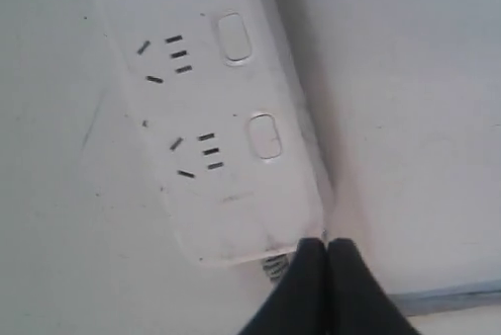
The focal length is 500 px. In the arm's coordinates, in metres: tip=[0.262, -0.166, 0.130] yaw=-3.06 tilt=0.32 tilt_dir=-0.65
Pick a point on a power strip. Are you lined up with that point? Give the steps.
Power strip: at (200, 94)
Where the gripper would land: (381, 176)
Gap right in the image ≈ -0.074 m
Gap up in the image ≈ 0.038 m
Image right, in the arm's axes = (cos(yaw), sin(yaw)) = (cos(-3.06), sin(-3.06)) = (-0.997, -0.082)
Image up, in the arm's axes = (-sin(yaw), cos(yaw)) = (0.082, -0.997)
Move = gap right * image right + gap up * image up = -0.074 * (-0.997, -0.082) + 0.038 * (0.082, -0.997) = (0.077, -0.032) m
Target = tip + move = (0.262, -0.166) + (0.077, -0.032) = (0.339, -0.198) m
Length of the move = sqrt(0.077^2 + (-0.032)^2) = 0.083 m
Lined up (within 0.02 m)? 0.083 >= 0.02, so no
